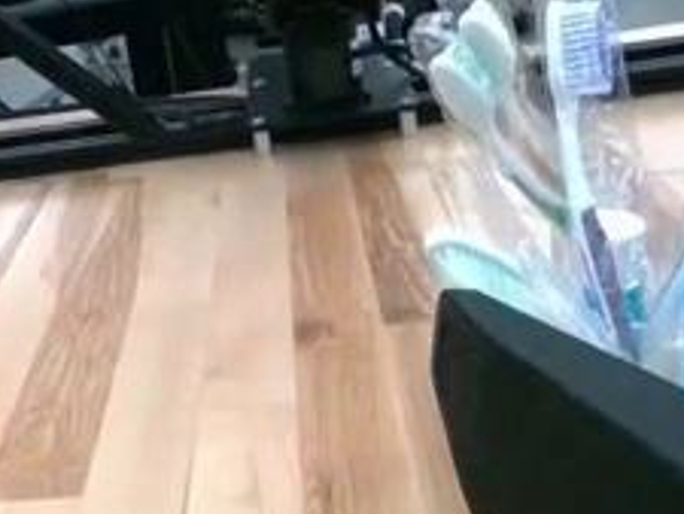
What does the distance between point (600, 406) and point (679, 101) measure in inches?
27.86

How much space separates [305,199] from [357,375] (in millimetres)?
213

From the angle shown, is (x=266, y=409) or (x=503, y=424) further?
(x=266, y=409)

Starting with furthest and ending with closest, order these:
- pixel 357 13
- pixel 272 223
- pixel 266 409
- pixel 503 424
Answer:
1. pixel 357 13
2. pixel 272 223
3. pixel 266 409
4. pixel 503 424

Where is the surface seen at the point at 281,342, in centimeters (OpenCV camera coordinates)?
(-3.2, 4.1, 49.6)

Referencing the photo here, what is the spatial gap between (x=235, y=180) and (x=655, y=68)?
1.058ft

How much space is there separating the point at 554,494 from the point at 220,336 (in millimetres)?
422

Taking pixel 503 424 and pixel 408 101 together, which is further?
pixel 408 101

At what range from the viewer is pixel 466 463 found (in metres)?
0.105

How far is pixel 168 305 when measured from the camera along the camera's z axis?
1.765 ft

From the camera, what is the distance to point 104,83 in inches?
28.98

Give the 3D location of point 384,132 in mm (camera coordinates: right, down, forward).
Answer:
(28, -94, 755)

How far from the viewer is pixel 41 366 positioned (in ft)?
1.609

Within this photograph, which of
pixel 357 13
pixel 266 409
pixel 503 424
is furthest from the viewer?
pixel 357 13

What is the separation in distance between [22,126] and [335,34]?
308 mm

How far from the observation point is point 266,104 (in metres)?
0.758

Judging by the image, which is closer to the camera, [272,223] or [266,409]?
[266,409]

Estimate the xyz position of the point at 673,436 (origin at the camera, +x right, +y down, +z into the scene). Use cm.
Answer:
(2.3, 1.2, 7.9)

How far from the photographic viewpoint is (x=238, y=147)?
76.3 centimetres

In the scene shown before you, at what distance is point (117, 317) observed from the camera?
0.532 meters

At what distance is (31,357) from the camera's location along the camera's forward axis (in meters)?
0.498

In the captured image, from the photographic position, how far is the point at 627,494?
0.264 ft

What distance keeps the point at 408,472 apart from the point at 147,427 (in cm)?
11.4
